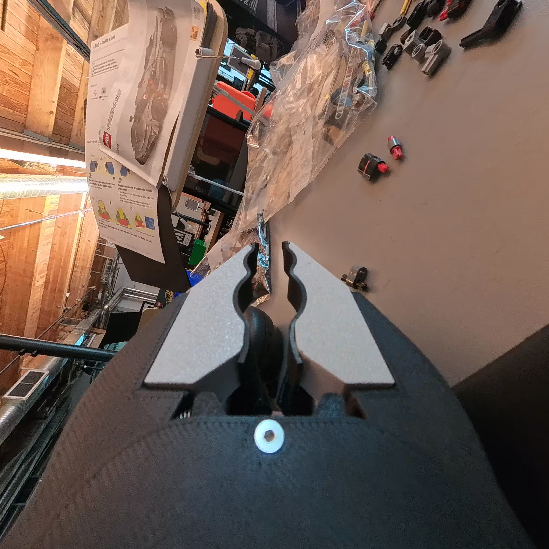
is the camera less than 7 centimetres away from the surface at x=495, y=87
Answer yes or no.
no

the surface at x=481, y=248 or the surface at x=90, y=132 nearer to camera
the surface at x=481, y=248

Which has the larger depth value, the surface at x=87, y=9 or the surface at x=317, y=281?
the surface at x=87, y=9

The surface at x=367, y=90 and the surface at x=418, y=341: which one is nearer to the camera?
the surface at x=418, y=341

